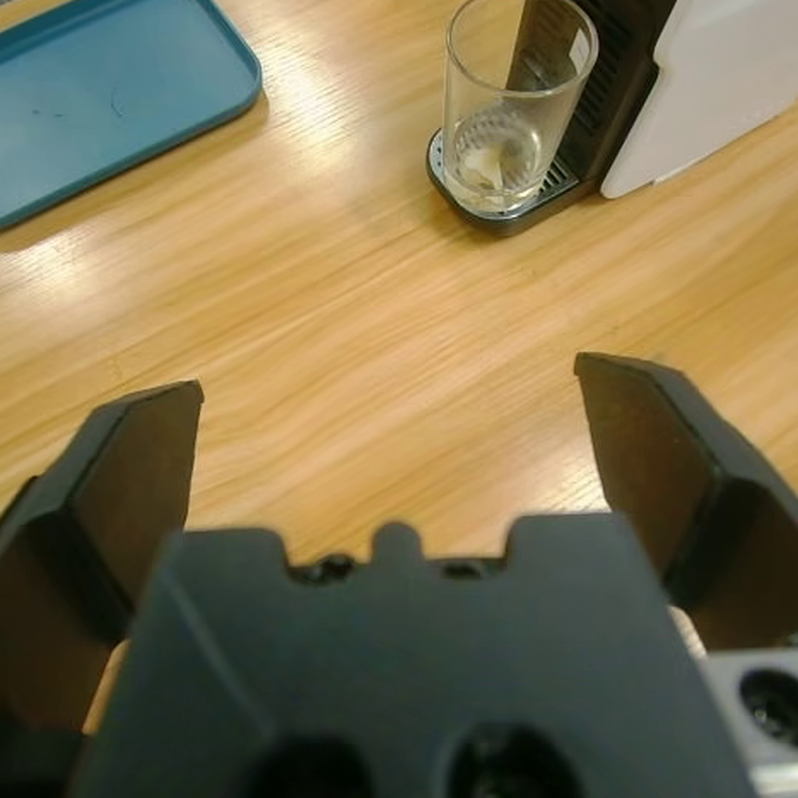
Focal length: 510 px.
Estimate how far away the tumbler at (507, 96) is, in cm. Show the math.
Actual span ≈ 6.6 cm
Opposite edges: (445, 93), (578, 100)
Span in the image = √((578 − 445)² + (100 − 93)²) = 133 px
Distance = focal length × actual span / span in the image = 510 × 6.6 / 133 = 25.3 cm
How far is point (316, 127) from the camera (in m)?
0.36
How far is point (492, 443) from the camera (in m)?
0.30
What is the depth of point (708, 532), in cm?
7.8
